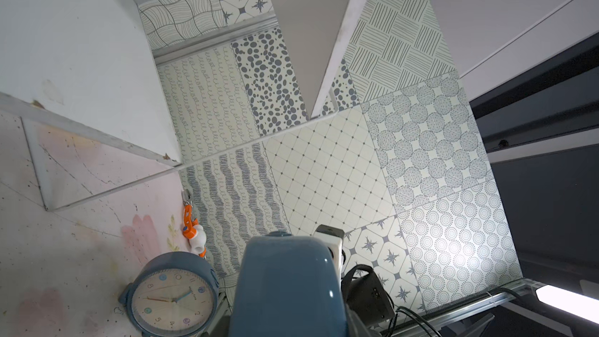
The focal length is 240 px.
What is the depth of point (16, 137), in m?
0.267
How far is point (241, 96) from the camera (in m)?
0.785
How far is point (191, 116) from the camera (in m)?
0.785
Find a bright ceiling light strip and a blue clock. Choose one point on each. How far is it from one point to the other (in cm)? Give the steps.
Bright ceiling light strip: at (562, 300), depth ≈ 62.7 cm
Blue clock: at (169, 300), depth ≈ 35.6 cm
Offset across the image ≈ 90.6 cm
Depth offset = 62.7 - 35.6 = 27.1 cm
Distance = √(offset across the image² + depth offset²) = √(90.6² + 27.1²) = 94.6 cm
